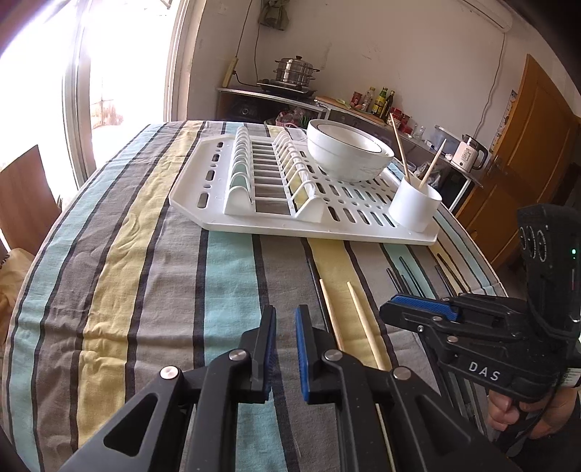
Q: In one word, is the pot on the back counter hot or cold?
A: I can't tell, because a photo doesn't show the pot's temperature.
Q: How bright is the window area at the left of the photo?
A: It is very bright and washed out to white.
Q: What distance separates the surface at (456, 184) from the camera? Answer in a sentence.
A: The camera is 121.9 centimetres from the surface at (456, 184).
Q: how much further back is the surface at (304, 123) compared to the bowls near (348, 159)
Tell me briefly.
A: About 91.6 centimetres further away.
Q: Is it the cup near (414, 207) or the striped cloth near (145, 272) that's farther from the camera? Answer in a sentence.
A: The more distant is the cup.
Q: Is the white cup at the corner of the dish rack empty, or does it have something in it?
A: It has wooden sticks in it
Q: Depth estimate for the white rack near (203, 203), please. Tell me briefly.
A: 23.0 centimetres from the camera.
